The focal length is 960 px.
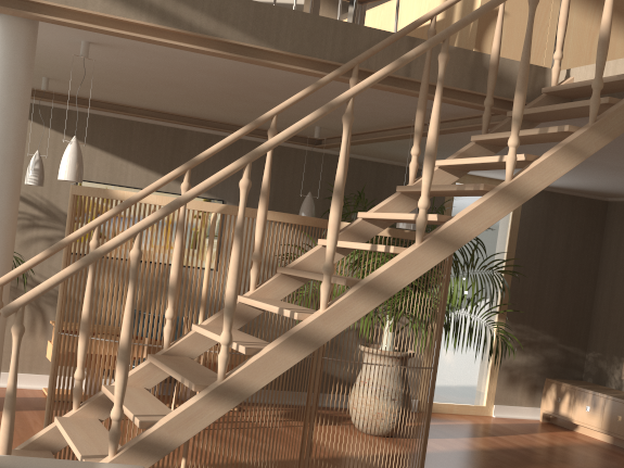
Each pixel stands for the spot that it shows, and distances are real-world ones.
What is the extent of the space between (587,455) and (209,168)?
415 cm

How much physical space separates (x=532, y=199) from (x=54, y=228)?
4.80m

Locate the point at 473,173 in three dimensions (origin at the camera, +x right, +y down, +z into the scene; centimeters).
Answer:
(157, -58, 945)

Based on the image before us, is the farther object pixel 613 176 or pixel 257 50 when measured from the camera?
pixel 613 176

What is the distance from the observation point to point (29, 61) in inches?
189

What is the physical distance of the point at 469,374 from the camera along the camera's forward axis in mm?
9744

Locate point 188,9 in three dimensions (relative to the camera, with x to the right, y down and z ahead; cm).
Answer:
(-62, -113, 494)

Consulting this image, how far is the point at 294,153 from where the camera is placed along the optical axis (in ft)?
29.2

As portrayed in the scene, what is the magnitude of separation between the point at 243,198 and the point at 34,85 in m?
4.31

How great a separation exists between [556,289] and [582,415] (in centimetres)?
141

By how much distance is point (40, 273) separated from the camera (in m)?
8.07

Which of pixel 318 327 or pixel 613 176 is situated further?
pixel 613 176

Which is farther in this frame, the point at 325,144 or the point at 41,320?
the point at 325,144

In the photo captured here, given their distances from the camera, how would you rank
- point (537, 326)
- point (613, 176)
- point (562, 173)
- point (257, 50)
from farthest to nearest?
point (537, 326) → point (613, 176) → point (257, 50) → point (562, 173)

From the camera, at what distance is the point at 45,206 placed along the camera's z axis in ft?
26.5

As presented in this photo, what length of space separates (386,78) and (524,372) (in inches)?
213

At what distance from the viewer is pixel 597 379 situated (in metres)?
10.1

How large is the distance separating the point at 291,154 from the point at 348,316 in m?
4.88

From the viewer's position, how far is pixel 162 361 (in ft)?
15.0

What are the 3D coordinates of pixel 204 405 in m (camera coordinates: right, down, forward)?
(-0.44, 0.71, 3.92)

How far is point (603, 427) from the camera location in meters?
9.04

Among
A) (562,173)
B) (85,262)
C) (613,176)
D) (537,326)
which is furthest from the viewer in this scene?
(537,326)

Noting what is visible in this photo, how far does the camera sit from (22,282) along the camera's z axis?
801 centimetres
